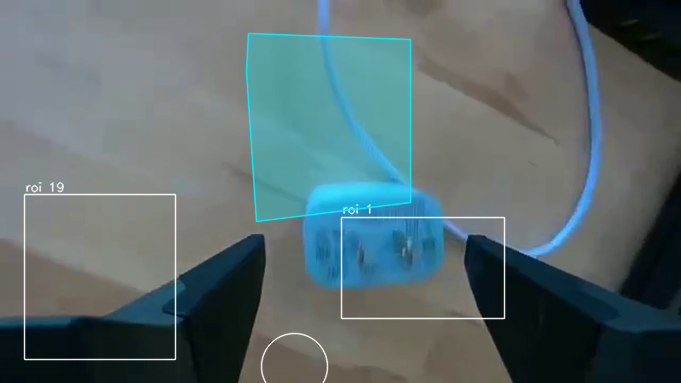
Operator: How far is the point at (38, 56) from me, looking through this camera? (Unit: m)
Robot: About 0.132 metres
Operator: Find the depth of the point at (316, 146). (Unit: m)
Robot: About 0.143 metres
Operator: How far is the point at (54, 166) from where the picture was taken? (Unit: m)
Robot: About 0.137 metres
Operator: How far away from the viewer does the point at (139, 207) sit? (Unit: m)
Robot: About 0.141 metres
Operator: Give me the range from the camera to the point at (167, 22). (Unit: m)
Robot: About 0.135 metres
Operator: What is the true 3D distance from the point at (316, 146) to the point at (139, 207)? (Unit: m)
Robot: About 0.076 metres
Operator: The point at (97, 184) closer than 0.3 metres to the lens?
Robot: Yep
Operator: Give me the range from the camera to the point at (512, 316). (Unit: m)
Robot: About 0.082 metres
